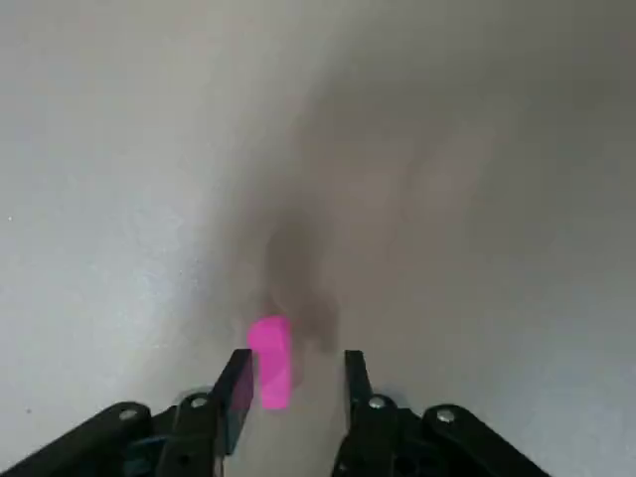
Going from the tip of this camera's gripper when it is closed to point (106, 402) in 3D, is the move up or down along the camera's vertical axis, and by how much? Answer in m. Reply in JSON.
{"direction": "down", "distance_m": 0.025}

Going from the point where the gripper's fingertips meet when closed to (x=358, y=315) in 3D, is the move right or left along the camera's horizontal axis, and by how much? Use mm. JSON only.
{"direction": "right", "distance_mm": 25}

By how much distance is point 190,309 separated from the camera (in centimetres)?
17.0

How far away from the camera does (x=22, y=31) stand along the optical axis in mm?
152

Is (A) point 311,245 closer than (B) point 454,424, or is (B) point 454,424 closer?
(B) point 454,424

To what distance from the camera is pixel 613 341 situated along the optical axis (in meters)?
0.161

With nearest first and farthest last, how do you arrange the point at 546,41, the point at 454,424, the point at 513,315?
the point at 454,424
the point at 546,41
the point at 513,315

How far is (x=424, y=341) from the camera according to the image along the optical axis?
0.545ft

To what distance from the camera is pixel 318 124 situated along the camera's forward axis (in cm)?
15.2

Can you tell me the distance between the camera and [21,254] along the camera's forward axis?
170 millimetres

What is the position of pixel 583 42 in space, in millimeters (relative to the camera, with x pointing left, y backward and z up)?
(-97, -141, 74)

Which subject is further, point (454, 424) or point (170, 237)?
point (170, 237)

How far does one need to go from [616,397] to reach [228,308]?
173 millimetres

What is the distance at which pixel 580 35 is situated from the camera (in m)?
0.140

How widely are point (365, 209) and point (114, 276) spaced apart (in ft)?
0.372

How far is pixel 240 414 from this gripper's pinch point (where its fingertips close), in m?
0.032

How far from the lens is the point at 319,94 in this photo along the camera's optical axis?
15.0cm

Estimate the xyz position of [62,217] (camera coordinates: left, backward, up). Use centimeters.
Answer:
(11.2, -16.6, 1.2)

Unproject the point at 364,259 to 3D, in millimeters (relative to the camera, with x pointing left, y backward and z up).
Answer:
(-19, -161, -7)

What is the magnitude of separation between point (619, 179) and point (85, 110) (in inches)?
8.45

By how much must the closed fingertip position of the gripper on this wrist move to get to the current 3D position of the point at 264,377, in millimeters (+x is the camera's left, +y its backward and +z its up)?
(14, -3, -4)

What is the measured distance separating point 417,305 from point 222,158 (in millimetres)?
102

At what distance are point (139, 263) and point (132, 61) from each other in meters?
0.083

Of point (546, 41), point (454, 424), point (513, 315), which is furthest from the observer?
point (513, 315)

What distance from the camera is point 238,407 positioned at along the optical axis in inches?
4.97

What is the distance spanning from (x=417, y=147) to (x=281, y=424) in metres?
0.137
